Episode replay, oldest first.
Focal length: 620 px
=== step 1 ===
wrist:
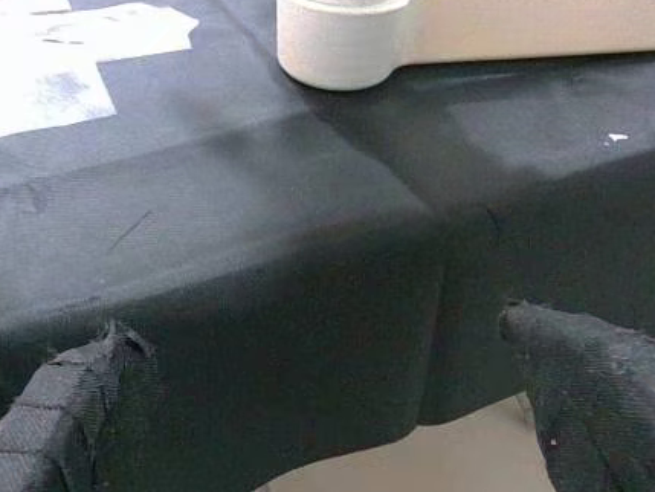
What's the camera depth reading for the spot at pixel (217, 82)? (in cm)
about 27.8 centimeters

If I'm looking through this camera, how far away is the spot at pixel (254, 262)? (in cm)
about 21.1 centimeters

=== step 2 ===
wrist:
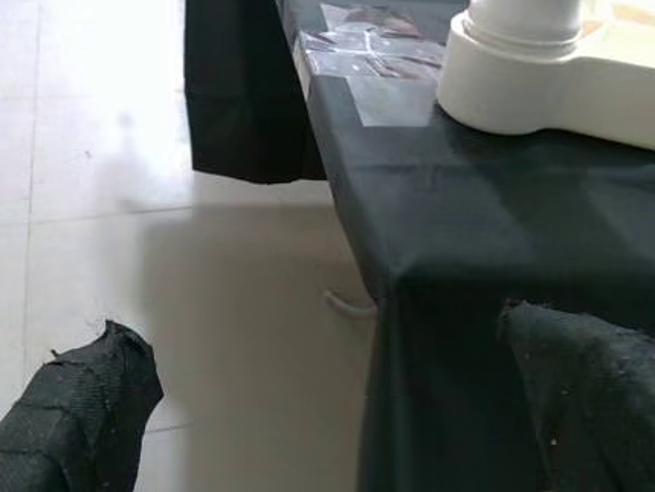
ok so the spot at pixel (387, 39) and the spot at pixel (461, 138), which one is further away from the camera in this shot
the spot at pixel (387, 39)

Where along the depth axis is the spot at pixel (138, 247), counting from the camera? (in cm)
about 109.9 centimeters

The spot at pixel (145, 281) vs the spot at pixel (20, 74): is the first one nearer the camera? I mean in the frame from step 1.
yes

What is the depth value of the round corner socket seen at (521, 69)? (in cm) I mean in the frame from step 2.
about 26.0 centimeters

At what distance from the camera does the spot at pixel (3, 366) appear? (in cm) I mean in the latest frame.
about 88.0 centimeters

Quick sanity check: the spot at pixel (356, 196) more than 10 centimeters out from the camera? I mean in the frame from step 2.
yes

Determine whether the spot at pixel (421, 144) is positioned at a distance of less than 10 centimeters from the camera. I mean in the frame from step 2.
no

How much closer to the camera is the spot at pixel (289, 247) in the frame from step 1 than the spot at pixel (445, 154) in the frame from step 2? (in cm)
4.6 centimeters

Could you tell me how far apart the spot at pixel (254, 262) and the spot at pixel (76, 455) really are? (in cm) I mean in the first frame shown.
about 14.3 centimeters

